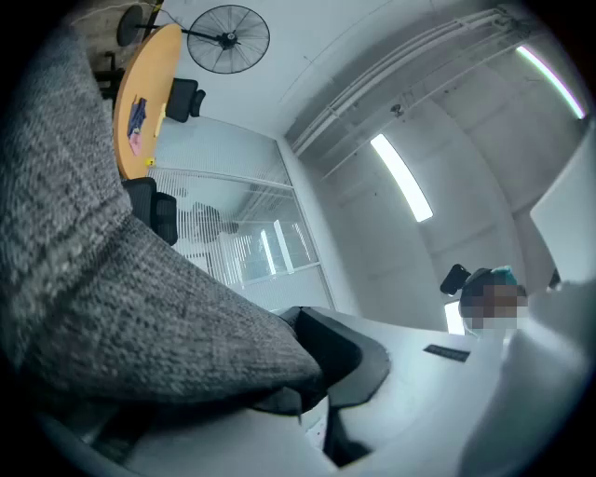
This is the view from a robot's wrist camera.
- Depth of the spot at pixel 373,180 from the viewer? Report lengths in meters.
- approximately 2.248 m
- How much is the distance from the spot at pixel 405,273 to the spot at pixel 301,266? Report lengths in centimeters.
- approximately 180.0 cm
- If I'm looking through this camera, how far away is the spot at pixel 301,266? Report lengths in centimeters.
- approximately 146.0 cm
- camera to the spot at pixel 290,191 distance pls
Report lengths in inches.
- approximately 73.4 in
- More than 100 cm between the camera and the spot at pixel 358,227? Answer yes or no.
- yes
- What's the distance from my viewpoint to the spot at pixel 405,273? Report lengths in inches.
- approximately 75.9 in
